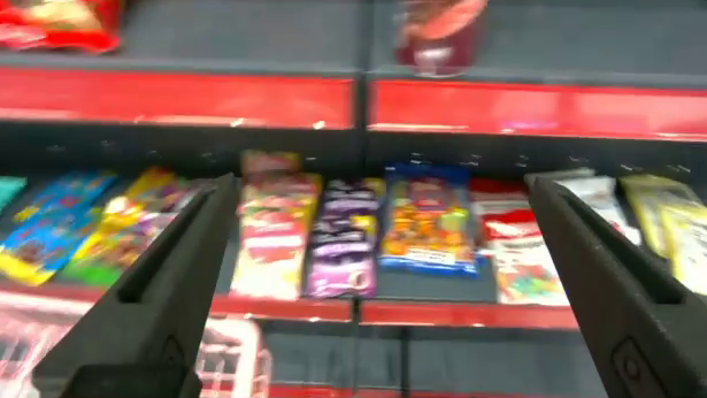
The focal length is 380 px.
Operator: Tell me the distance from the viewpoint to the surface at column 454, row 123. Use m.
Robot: 0.299 meters
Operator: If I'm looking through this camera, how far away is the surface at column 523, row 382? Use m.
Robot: 0.888 meters
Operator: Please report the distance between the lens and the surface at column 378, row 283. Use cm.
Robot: 61.7 centimeters
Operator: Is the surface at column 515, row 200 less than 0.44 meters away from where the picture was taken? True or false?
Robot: false
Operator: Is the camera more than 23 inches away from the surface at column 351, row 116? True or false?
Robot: false
